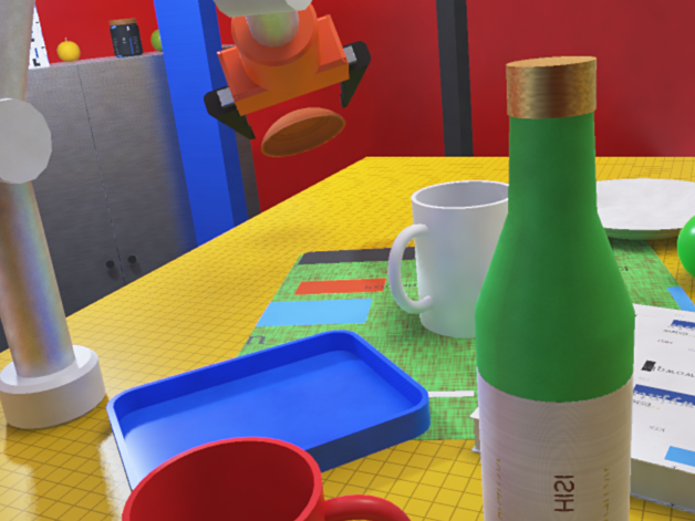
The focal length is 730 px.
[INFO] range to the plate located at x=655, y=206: 83 centimeters.
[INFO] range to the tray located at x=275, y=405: 50 centimeters.
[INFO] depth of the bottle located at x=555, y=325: 25 centimeters.
